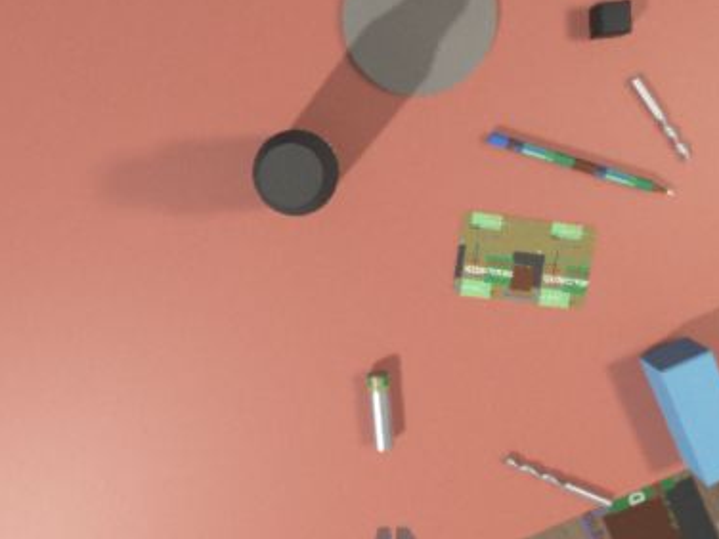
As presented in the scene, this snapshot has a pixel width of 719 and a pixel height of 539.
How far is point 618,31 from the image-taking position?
15.06 inches

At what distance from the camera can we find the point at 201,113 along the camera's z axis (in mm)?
402

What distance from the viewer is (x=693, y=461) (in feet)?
1.409

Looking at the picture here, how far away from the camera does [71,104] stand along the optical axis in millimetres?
398

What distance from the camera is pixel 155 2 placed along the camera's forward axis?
1.275 feet

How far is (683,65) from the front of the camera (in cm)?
40.5

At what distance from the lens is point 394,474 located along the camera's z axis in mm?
449

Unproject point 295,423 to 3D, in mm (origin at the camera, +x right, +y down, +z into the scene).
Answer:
(-44, 103, 440)

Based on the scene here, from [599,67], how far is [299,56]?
0.185 m

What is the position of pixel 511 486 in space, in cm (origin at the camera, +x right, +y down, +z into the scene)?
(10.2, 14.7, 45.2)

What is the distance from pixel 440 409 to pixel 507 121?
0.193 m

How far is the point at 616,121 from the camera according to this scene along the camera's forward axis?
41.0 cm

